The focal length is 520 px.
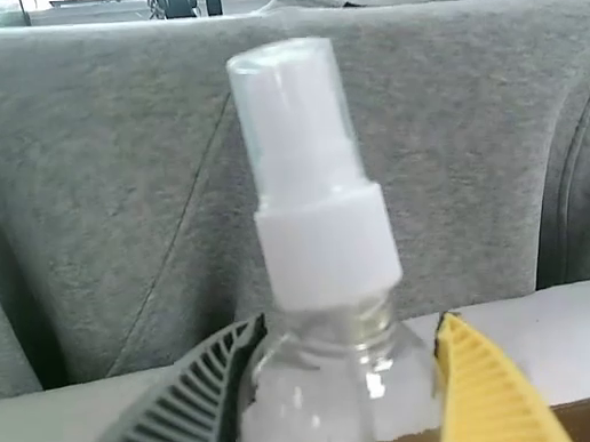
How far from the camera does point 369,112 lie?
272 millimetres

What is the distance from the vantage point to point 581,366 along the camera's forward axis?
266 mm

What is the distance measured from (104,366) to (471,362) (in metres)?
0.256

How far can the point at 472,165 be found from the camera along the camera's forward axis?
0.950 ft

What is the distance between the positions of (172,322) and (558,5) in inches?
10.64

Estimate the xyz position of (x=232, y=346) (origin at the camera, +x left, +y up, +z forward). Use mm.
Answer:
(13, -26, 107)

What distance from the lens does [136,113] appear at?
260 millimetres

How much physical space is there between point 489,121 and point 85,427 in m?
0.273

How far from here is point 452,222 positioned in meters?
0.303

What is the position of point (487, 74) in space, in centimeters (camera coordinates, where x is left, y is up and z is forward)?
(-10.3, 7.8, 27.1)

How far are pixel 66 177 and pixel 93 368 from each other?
11.4 cm

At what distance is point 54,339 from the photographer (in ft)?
1.016

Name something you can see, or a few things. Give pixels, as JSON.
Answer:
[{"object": "capped bottle", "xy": [318, 219]}]

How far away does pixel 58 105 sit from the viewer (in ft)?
0.832

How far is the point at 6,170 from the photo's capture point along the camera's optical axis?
0.263m
